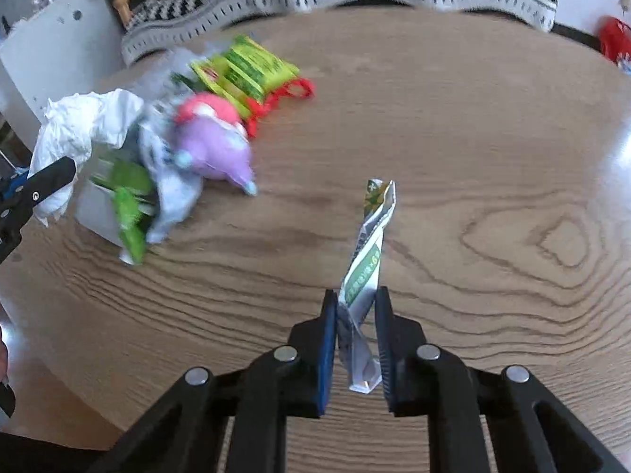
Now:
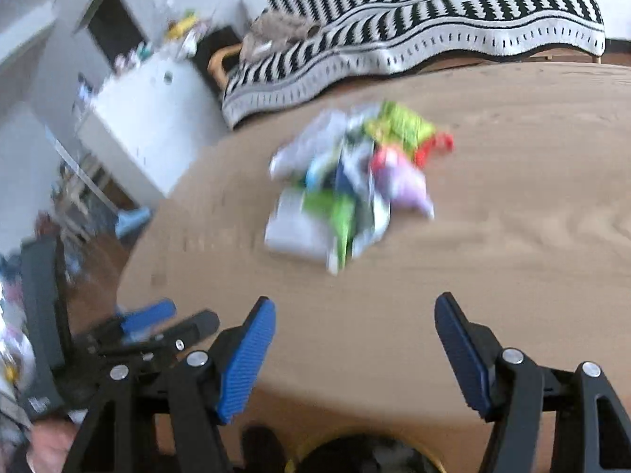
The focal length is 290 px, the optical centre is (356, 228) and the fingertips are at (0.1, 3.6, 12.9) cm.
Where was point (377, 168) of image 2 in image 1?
[175, 132]
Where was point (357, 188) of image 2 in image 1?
[146, 157]
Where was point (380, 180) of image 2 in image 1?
[175, 145]
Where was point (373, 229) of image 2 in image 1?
[163, 210]
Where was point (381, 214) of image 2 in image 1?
[177, 189]
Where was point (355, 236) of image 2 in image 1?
[153, 216]
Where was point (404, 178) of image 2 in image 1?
[210, 144]
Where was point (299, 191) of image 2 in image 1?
[108, 155]
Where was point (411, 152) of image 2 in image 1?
[250, 103]
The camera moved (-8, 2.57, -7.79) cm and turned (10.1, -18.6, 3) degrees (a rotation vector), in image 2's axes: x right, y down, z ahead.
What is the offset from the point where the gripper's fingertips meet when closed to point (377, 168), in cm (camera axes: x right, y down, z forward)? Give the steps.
Same point in image 1: (175, 132)
Lens distortion: too large to triangulate
Estimated depth ≈ 27.0 cm
Right of the camera = (x − centre x) × depth / focal length = (377 − 356) × 27.0 / 290 = 2.0 cm
Down from the camera = (y − centre y) × depth / focal length = (168 − 228) × 27.0 / 290 = -5.6 cm
Offset = (right, down, depth) − fingertips = (2.0, -5.6, 27.0) − (0.1, 3.6, 12.9) = (1.9, -9.2, 14.1) cm
Would the fingertips close on that exact spot? no
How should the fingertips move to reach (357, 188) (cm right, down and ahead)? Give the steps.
Same point in image 1: (146, 157)
Lens distortion: too large to triangulate
Estimated depth ≈ 26.3 cm
Right of the camera = (x − centre x) × depth / focal length = (357 − 356) × 26.3 / 290 = 0.1 cm
Down from the camera = (y − centre y) × depth / focal length = (188 − 228) × 26.3 / 290 = -3.6 cm
Offset = (right, down, depth) − fingertips = (0.1, -3.6, 26.3) − (0.1, 3.6, 12.9) = (0.0, -7.2, 13.4) cm
Would the fingertips close on that exact spot? no
